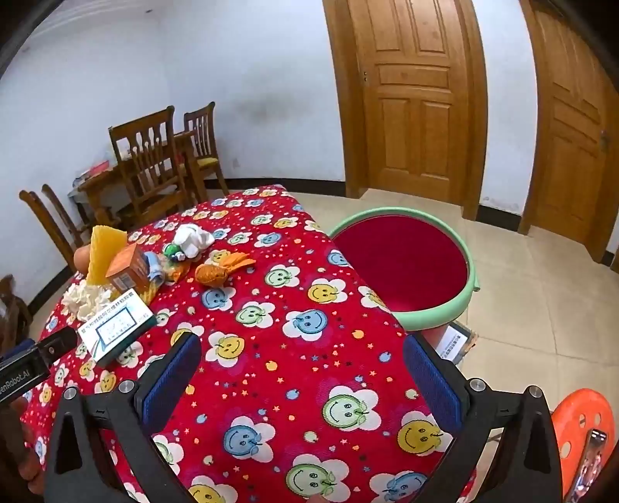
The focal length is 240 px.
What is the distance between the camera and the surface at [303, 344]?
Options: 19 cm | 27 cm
19 cm
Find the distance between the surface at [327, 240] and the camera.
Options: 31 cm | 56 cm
31 cm
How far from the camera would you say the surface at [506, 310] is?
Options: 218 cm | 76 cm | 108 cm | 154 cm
76 cm
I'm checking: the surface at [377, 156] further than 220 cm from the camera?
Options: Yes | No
No
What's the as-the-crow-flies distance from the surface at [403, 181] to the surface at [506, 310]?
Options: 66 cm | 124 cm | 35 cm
124 cm
